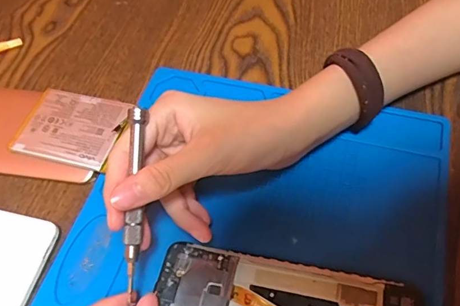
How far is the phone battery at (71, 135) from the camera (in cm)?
31.6
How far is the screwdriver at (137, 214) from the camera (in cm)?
23.3
